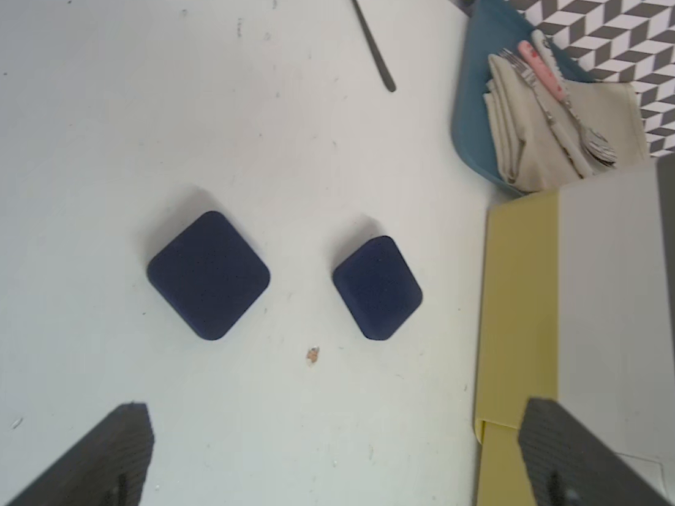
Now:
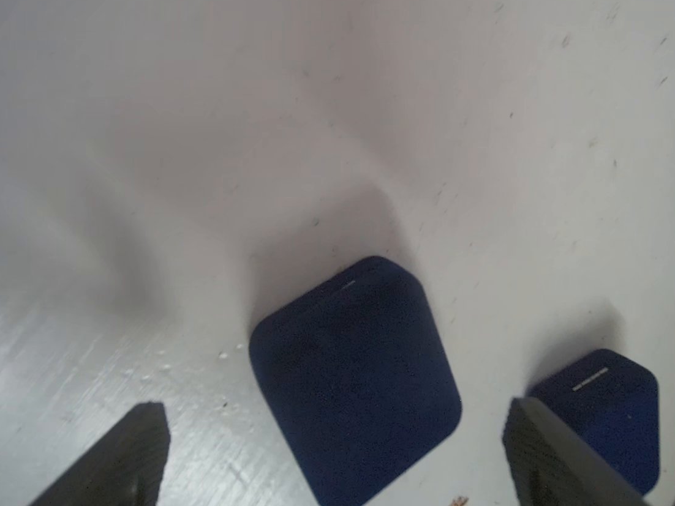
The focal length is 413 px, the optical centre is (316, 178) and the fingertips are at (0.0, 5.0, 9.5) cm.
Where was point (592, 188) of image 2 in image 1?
[326, 158]
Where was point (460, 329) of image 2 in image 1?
[274, 246]
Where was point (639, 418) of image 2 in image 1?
[387, 259]
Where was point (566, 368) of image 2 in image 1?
[351, 255]
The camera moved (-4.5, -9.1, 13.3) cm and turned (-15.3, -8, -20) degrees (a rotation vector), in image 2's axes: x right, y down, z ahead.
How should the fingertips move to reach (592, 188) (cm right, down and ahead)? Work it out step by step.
Match in image 1: (326, 158)
Lens distortion: small
Without the rotation = (326, 158) rotated by (15.3, 8, 20) degrees = (412, 60)
Parallax in x = 412 - 592 = -180 px
Pixels from centre = 412 - 316 = 96 px
Depth = (focal length × move right - pixels from centre × move ahead) / parallax = (413 × (-4.5) - 96 × 13.3) / (-180) = (-1858.5 - 1276.8) / (-180) = -3135.3 / (-180) = 17.4 cm
Right of the camera ≈ 11.5 cm
Down from the camera ≈ 0.3 cm
Offset = (right, down, depth) - fingertips = (11.5, 0.3, 17.4) - (0.0, 5.0, 9.5) = (11.5, -4.7, 7.9) cm
Between the fingers? no
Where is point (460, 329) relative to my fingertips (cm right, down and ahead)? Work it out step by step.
Match in image 1: (274, 246)
Lens distortion: small
Without the rotation = (274, 246) rotated by (15.3, 8, 20) degrees = (330, 129)
Parallax in y = 129 - 329 = -200 px
Pixels from centre = 129 - 178 = -49 px
Depth = (focal length × move down - pixels from centre × move ahead) / parallax = (413 × (-9.1) - (-49) × 13.3) / (-200) = (-3758.3 - (-651.7)) / (-200) = -3106.6 / (-200) = 15.5 cm
Right of the camera ≈ 5.4 cm
Down from the camera ≈ 5.3 cm
Offset = (right, down, depth) - fingertips = (5.4, 5.3, 15.5) - (0.0, 5.0, 9.5) = (5.4, 0.3, 6.0) cm
Between the fingers? no
